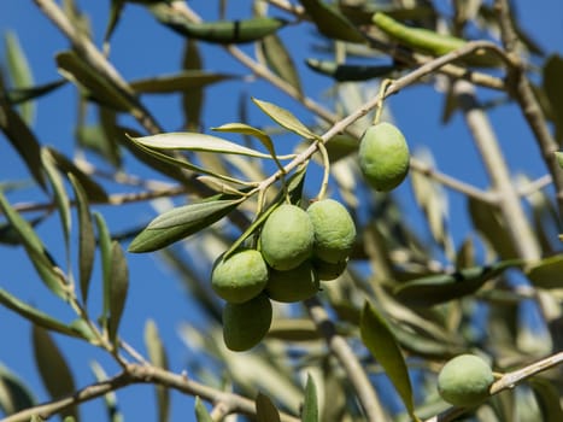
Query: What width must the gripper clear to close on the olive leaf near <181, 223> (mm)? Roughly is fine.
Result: 9 mm
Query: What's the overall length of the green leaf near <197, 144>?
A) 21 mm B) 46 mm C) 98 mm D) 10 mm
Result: B) 46 mm
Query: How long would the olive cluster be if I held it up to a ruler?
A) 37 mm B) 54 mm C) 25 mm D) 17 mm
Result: B) 54 mm
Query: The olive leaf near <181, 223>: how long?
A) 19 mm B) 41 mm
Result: B) 41 mm
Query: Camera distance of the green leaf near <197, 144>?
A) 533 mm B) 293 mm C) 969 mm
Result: A) 533 mm
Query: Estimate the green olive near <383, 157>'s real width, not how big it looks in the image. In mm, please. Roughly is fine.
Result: 16 mm
